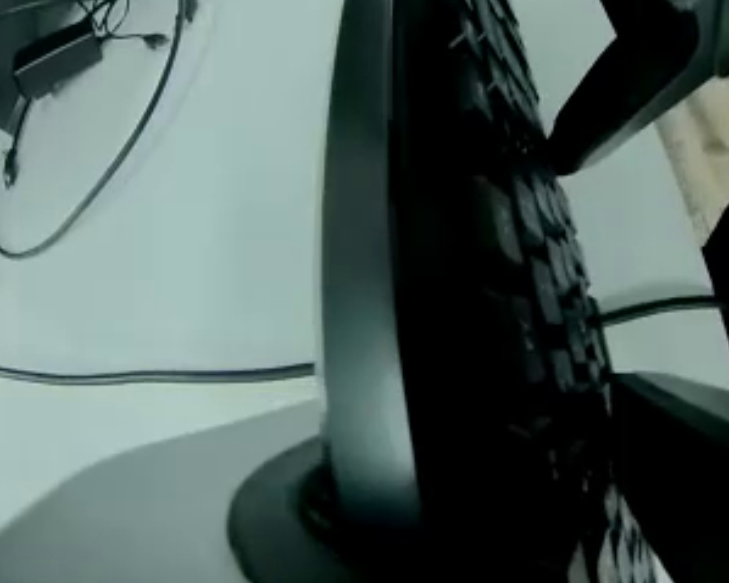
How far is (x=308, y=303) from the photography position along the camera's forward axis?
0.200 m

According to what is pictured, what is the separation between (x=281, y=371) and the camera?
0.650 ft

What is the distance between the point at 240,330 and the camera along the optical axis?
8.26 inches

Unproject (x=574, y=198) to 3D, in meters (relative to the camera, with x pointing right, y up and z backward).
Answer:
(0.105, 0.046, -0.163)

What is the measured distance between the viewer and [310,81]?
0.231m

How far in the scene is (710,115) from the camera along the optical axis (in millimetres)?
666

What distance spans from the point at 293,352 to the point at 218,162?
12.9 centimetres

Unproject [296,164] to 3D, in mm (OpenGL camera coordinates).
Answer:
(-43, 71, -219)

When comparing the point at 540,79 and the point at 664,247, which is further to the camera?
the point at 540,79

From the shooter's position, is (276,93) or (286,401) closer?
(286,401)

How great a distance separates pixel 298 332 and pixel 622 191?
0.184 metres

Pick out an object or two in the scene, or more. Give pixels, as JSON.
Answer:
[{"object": "keyboard", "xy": [515, 291]}]

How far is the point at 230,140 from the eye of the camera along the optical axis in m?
0.239

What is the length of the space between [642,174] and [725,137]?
1.061 meters

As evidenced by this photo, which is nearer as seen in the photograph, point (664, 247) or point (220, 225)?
point (664, 247)

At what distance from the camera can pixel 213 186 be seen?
23.5 cm

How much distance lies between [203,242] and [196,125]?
89 mm

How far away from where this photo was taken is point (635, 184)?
0.500ft
